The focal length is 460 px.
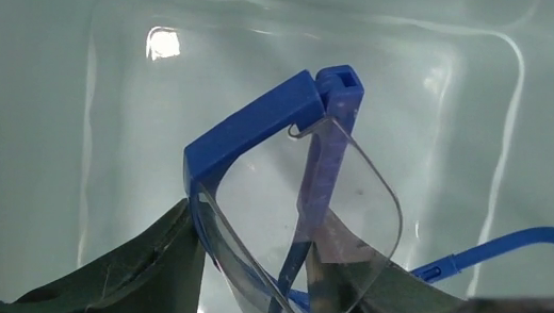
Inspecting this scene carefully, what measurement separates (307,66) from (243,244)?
12.3 cm

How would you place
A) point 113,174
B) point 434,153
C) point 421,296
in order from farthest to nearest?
point 434,153 > point 113,174 > point 421,296

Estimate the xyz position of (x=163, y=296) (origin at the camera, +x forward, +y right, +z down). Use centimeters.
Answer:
(9.3, -2.3, 2.8)

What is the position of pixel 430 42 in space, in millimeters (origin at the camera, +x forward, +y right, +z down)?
(218, 74, -56)

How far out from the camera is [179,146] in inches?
8.69

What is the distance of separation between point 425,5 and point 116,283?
15.2 cm

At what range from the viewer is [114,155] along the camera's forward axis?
218mm

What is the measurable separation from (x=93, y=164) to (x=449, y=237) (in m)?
0.190

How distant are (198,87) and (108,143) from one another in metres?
0.050

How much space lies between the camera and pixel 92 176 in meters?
0.221

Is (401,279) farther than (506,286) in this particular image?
No

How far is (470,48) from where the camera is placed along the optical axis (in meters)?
0.219

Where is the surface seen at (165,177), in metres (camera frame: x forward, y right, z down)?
(0.224, -0.054, 0.010)

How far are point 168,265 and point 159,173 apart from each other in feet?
0.433

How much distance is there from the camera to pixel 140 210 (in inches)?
8.92

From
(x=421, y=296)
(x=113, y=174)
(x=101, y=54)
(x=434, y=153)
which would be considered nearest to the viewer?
(x=421, y=296)

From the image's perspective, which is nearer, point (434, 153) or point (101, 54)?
point (101, 54)

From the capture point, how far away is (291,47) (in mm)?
215

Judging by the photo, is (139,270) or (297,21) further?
(297,21)

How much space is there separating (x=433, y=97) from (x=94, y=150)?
0.169 m

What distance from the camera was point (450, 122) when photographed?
23.6cm

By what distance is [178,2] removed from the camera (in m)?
0.197

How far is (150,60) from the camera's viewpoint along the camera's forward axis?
20.7cm
